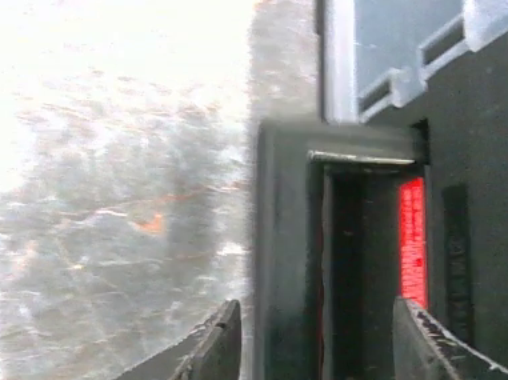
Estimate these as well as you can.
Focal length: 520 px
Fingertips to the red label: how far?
approx 9.0 cm
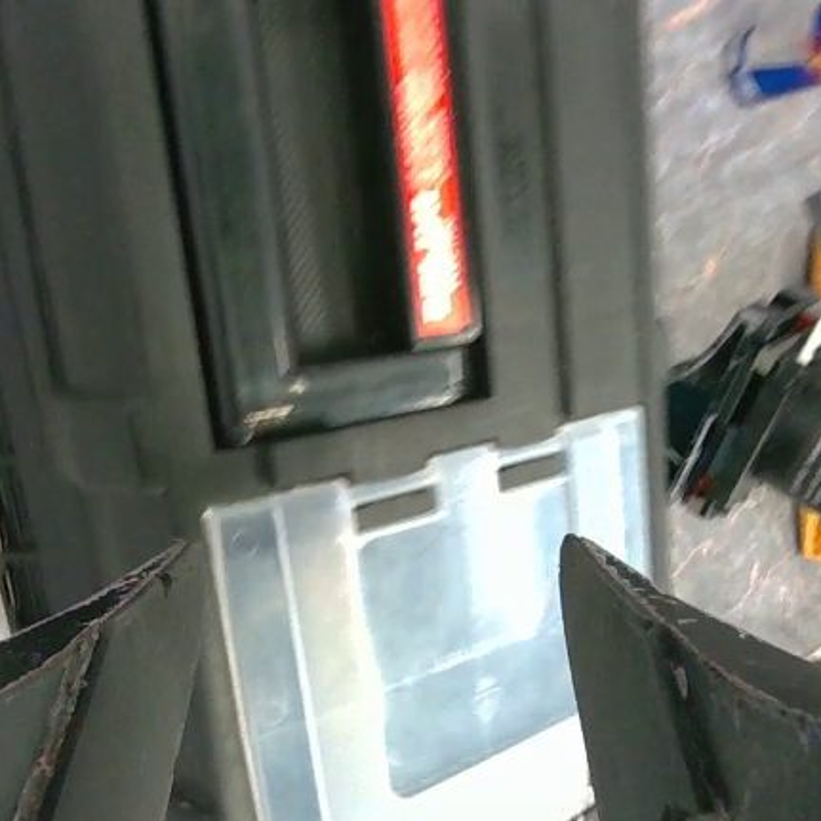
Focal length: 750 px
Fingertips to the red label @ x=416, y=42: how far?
approx 12.4 cm
